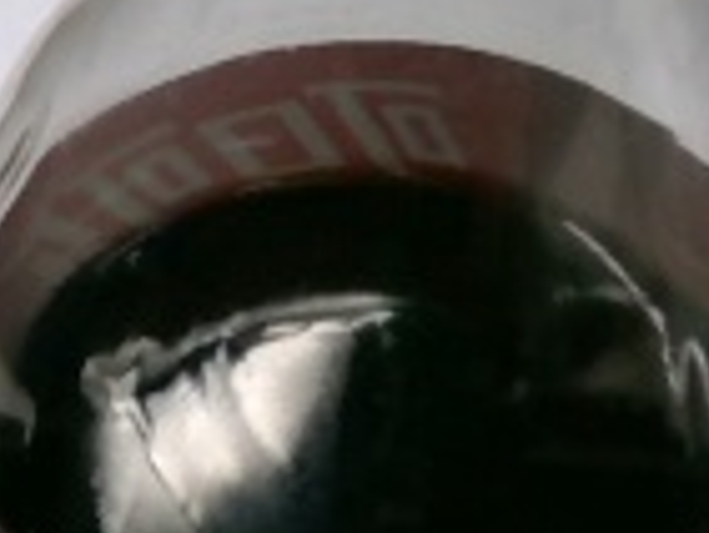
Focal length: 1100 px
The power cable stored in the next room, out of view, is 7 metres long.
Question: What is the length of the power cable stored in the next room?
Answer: The power cable is stated to be 7 metres long.

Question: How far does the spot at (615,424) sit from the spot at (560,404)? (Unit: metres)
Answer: about 0.004 m

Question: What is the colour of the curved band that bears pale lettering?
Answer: The curved band is a dull red.

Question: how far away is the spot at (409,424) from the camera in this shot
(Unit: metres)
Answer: about 0.063 m

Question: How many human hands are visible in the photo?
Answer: No hands are visible.

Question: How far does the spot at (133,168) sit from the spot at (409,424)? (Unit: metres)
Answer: about 0.023 m

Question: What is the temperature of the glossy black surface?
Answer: The temperature of the glossy black surface cannot be determined from the photo.

